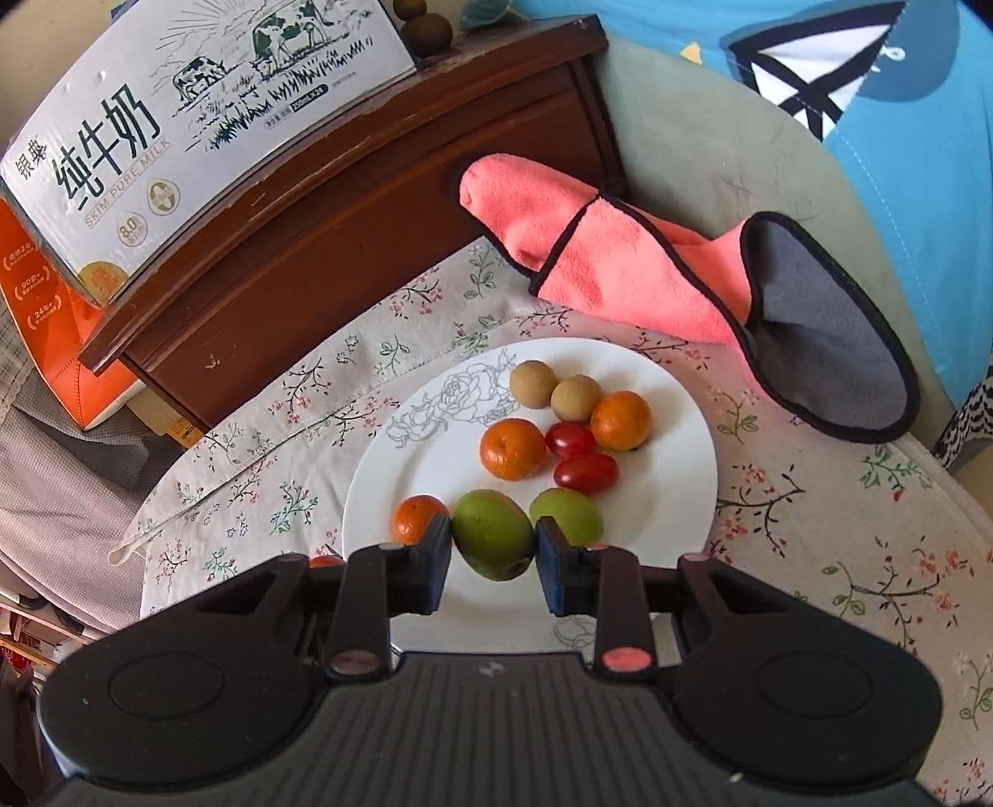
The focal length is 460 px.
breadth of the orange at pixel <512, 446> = 0.033 metres.
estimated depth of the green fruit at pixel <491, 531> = 0.129 metres.
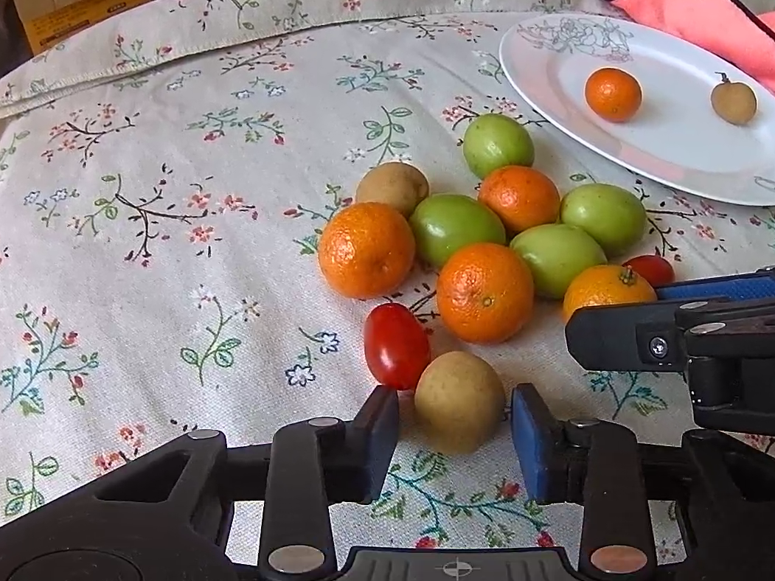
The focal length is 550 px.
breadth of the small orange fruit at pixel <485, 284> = 0.031 metres.
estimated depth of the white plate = 0.277 metres.
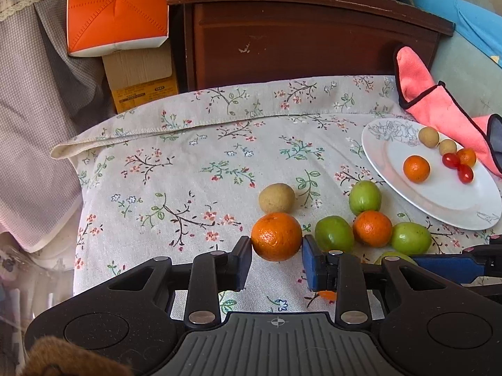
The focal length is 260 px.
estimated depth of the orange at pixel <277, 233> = 0.145 metres.
